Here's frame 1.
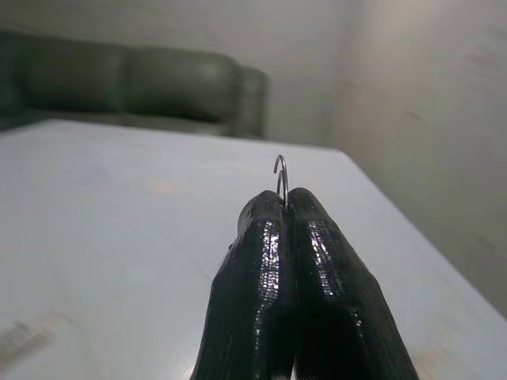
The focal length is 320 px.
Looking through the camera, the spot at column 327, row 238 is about 69 mm away.
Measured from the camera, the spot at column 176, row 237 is 346 mm away.
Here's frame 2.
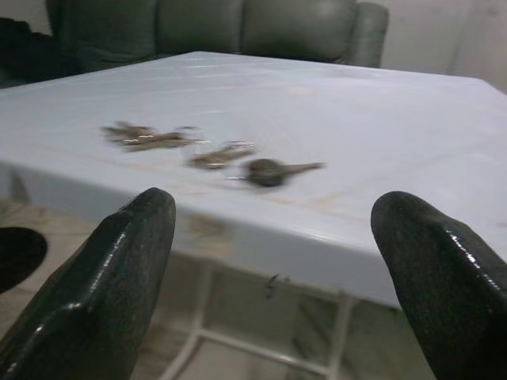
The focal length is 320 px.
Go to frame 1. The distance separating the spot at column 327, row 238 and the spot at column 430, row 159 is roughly 863 mm.
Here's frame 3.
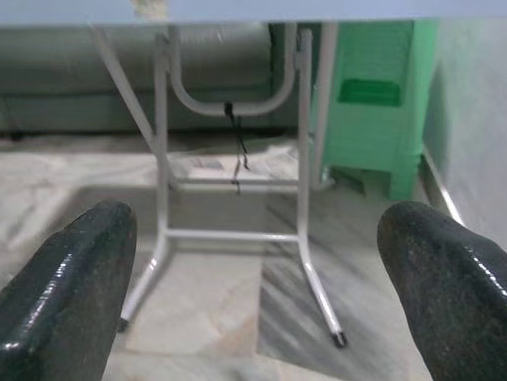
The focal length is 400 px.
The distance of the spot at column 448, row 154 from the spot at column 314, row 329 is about 600 mm.
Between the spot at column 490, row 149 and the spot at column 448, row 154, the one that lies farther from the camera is the spot at column 448, row 154.
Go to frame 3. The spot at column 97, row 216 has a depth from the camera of 84 mm.
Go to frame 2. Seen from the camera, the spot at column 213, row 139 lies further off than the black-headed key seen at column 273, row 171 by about 64 mm.
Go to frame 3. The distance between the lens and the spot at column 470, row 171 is 963 mm.
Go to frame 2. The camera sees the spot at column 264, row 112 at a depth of 420 mm.
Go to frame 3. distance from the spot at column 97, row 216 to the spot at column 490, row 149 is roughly 969 mm
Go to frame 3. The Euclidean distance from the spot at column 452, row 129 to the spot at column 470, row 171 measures 158 mm.
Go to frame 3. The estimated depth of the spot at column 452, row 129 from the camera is 1072 mm.
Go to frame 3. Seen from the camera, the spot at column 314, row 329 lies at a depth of 871 mm.
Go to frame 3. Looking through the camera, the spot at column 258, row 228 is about 1133 mm away.
